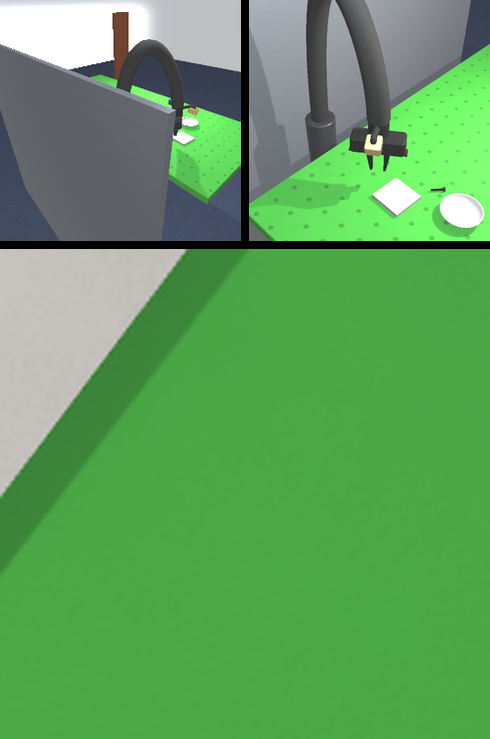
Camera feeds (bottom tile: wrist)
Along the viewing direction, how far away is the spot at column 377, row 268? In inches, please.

6.6 inches, roughly.

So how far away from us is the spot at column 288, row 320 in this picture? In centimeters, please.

Somewhere near 16.9 centimeters.

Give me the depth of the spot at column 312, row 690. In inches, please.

Depth: 7.0 inches.

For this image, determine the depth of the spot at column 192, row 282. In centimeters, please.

I'd say 16.8 centimeters.

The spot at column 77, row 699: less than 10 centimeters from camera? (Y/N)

N

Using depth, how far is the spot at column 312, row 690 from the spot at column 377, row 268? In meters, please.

Around 0.040 meters.

